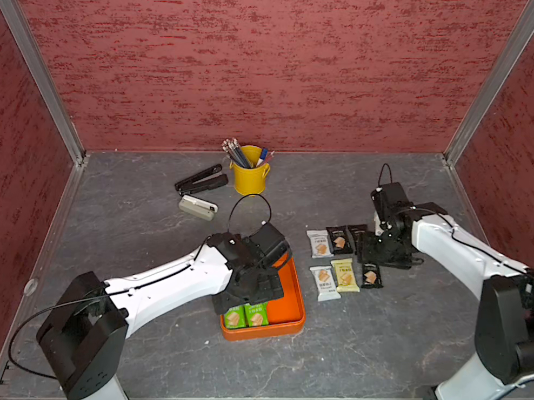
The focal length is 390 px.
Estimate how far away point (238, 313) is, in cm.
87.8
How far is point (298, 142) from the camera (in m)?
1.25
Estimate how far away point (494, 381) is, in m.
0.52
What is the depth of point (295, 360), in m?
0.85
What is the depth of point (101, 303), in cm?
48.1
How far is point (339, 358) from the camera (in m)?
0.85
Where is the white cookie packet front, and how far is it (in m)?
(324, 280), 0.947 m
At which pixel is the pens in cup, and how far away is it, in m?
(231, 146), 1.013 m
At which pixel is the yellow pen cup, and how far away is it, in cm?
(249, 180), 109.9 cm
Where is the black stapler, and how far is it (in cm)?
(213, 176), 114.2 cm
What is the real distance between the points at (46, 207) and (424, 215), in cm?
96.9
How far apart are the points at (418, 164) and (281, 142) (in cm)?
42.8
